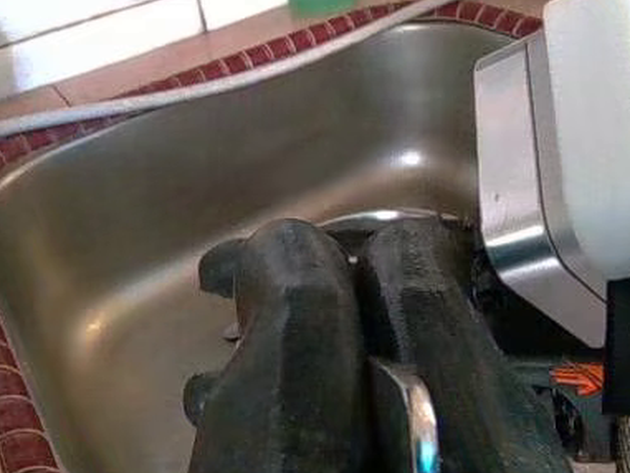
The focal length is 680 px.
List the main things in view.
Metal sink, dark gripper fingers, red tile edging, pale cable or hose, silver and white device
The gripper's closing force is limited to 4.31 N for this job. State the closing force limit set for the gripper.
The gripper's closing force limit is 4.31 N.
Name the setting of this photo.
A sink with a tiled edge
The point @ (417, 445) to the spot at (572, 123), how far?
54 mm
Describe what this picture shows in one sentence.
Two dark, rounded gripper fingers reach into a stainless steel sink edged with dark red tiles, with a silver and white device at the right.
